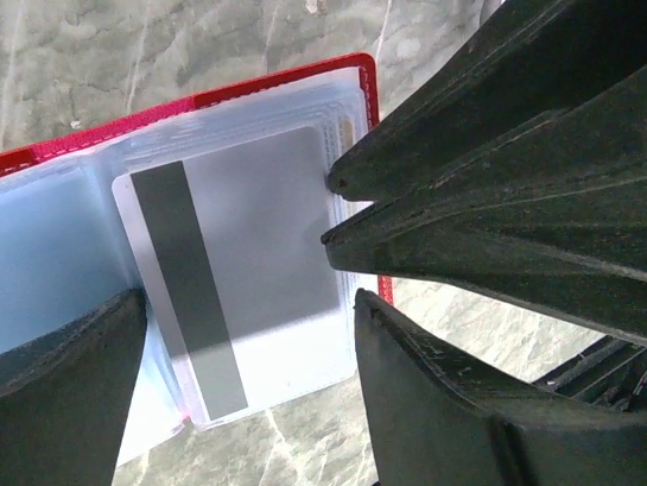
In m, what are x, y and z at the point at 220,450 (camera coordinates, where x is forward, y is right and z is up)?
(0.193, -0.040, -0.079)

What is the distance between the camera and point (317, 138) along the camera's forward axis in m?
0.138

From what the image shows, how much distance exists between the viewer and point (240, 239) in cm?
13.8

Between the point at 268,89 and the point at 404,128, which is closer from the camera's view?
the point at 404,128

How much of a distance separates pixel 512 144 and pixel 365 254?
1.63 inches

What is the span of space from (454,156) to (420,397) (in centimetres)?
6.1

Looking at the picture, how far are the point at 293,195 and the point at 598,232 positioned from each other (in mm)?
72

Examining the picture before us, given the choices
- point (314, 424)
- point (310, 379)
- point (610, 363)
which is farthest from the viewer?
point (610, 363)

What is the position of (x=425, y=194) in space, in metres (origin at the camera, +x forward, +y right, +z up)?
(0.105, 0.020, 0.010)

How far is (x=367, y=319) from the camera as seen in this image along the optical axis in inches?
5.04

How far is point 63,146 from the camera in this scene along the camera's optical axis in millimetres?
121

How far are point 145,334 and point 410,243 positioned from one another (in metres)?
0.081

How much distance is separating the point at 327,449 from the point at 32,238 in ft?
0.530

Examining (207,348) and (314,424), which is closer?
(207,348)

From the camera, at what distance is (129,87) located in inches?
4.97

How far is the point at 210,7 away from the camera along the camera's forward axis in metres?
0.131

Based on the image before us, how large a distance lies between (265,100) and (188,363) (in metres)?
0.078

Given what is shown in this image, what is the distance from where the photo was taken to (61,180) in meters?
0.120

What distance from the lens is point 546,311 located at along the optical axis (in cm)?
12.0

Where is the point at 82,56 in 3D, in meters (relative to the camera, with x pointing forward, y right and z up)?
(0.117, -0.058, 0.045)

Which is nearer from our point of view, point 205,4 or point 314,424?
point 205,4

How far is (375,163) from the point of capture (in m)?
0.129

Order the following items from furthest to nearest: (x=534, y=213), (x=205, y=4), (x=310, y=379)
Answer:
1. (x=310, y=379)
2. (x=205, y=4)
3. (x=534, y=213)
